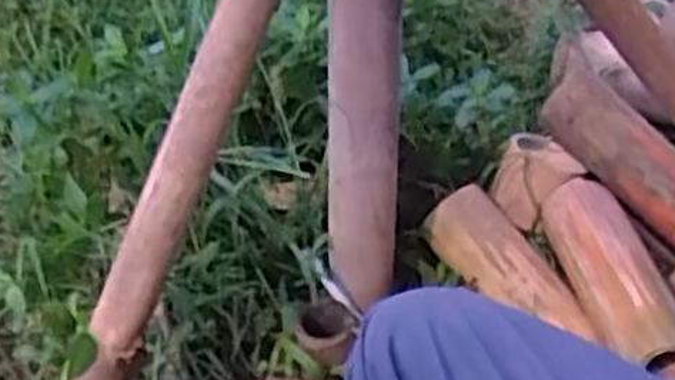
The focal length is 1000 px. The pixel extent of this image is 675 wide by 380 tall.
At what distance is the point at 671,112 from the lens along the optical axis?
911 mm

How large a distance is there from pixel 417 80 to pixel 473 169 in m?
0.127

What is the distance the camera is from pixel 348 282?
2.774ft

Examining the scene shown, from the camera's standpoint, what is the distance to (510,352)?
529mm

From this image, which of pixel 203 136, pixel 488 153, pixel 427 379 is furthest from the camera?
pixel 488 153

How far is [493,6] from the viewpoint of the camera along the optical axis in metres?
1.172

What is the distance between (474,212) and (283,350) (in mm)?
211

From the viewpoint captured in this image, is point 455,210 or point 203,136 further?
point 455,210

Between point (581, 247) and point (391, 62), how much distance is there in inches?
9.48

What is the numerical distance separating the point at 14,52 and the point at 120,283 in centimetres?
38.1

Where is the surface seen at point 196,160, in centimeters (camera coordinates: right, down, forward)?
(-9.5, -2.0, 68.3)

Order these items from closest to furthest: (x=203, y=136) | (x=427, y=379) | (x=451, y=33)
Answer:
(x=427, y=379) < (x=203, y=136) < (x=451, y=33)

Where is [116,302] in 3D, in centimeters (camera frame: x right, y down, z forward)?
(-15.2, 7.7, 70.3)

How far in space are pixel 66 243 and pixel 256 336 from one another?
0.177 meters

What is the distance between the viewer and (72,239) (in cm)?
81.7

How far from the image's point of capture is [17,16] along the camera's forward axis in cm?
103.6

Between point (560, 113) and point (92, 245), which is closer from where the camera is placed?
point (92, 245)

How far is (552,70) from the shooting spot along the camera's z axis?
1.027m

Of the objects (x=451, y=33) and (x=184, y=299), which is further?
(x=451, y=33)

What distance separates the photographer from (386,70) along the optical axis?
2.502 feet

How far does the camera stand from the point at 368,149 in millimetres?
794

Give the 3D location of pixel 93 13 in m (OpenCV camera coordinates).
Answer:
(-0.259, -0.188, 1.083)

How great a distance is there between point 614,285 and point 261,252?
30.2 cm
